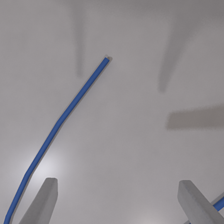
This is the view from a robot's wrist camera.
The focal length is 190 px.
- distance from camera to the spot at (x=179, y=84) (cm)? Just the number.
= 17.6
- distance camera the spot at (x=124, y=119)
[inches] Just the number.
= 7.2
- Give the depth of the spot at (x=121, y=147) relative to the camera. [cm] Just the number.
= 18.2
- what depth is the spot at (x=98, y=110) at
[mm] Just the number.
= 187
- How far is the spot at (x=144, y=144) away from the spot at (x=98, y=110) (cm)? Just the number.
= 5.6
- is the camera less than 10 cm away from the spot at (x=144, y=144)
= Nope
